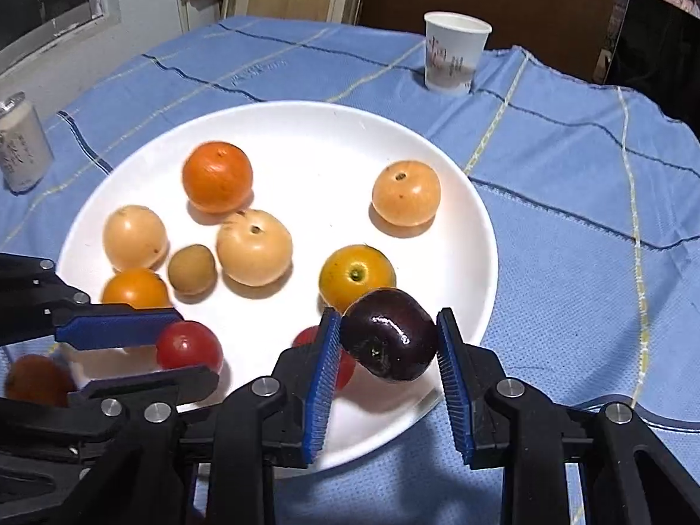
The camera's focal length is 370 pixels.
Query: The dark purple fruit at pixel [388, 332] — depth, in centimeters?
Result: Approximately 11.0 centimeters
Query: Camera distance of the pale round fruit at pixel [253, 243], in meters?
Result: Approximately 0.171 meters
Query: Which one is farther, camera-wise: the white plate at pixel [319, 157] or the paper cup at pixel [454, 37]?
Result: The paper cup
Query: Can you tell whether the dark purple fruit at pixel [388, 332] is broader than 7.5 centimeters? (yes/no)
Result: No
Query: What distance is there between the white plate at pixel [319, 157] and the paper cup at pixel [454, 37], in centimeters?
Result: Approximately 19.6 centimeters
